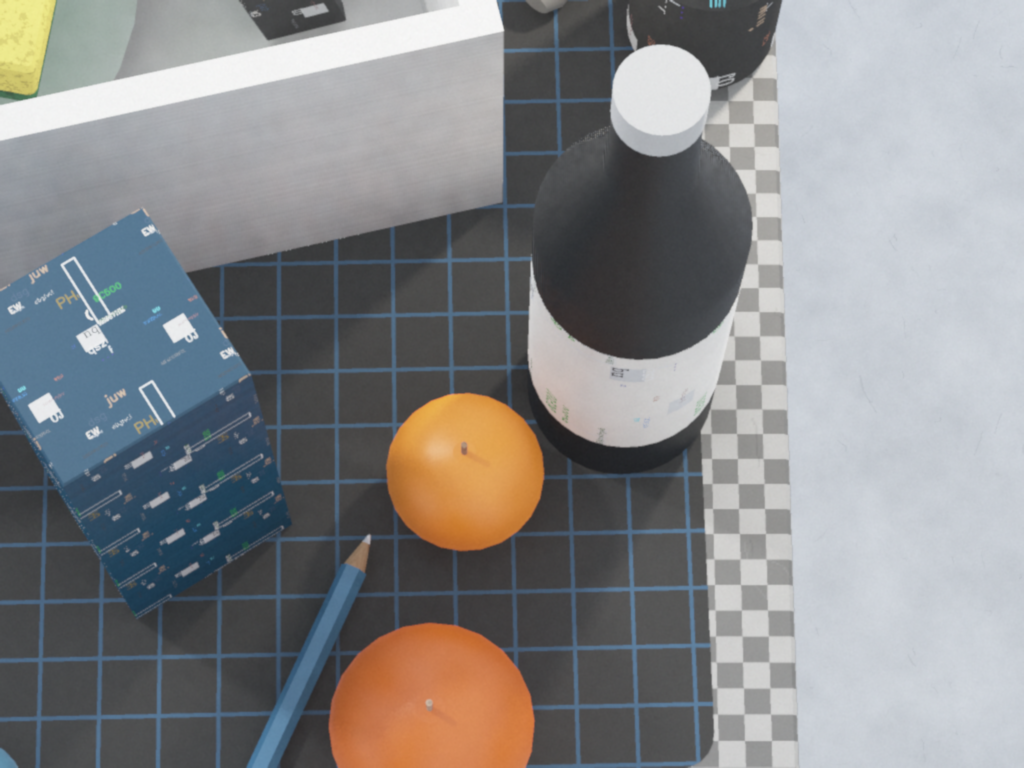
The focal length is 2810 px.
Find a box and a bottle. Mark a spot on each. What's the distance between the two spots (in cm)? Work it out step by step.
Box: at (139, 412), depth ≈ 93.3 cm
Bottle: at (636, 273), depth ≈ 93.7 cm
Difference in the image plane ≈ 17.2 cm
Depth difference = 93.7 − 93.3 = 0.4 cm
Distance = √(difference in the image plane² + depth difference²) = √(17.2² + 0.4²) = 17.2 cm
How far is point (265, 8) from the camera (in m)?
1.15
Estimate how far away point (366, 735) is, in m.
1.04
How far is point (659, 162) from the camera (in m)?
0.88
